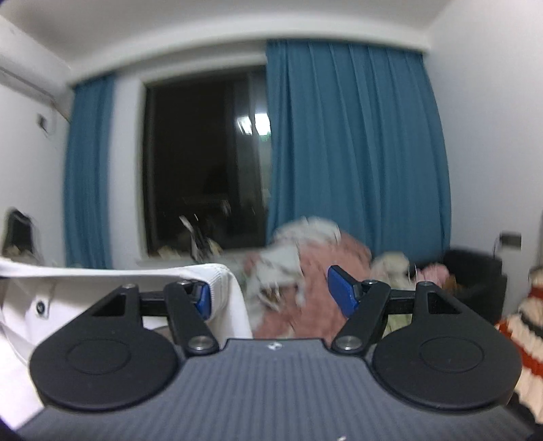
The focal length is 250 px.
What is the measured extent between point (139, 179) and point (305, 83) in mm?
1454

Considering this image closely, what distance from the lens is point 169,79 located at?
177.2 cm

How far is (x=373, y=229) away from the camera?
5.549 feet

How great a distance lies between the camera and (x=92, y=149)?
5.166 ft

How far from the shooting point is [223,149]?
1864 millimetres

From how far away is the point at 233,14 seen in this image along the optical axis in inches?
56.01

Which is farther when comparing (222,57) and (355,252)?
(222,57)

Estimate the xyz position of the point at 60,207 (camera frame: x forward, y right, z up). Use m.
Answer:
(1.513, -1.801, 0.017)

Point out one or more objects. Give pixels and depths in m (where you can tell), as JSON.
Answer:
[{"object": "striped blanket", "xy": [522, 335]}, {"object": "blue curtains", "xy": [356, 146], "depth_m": 1.696}]

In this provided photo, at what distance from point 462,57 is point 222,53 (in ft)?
6.032

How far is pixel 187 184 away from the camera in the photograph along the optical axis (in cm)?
185.4

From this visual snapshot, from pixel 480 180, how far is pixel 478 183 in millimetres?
34

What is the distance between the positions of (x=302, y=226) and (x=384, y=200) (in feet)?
2.287

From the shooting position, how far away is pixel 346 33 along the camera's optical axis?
5.000 ft

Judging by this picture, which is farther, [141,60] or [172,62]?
[172,62]

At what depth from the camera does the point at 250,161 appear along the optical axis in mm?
1871

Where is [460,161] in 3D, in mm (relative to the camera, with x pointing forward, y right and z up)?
(1508, 1389, 357)

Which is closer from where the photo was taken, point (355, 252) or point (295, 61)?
point (355, 252)
